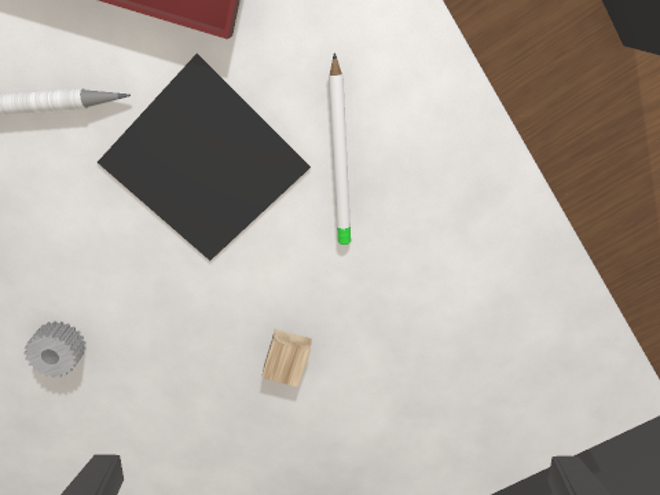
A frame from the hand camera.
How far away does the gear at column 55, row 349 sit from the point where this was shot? 42.9 centimetres
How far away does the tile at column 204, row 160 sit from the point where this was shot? 38.6 centimetres
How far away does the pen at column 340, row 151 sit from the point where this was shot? 37.7 centimetres
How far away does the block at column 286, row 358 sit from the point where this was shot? 43.3 centimetres
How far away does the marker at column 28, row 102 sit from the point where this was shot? 36.2 centimetres
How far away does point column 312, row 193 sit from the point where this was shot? 39.8 centimetres
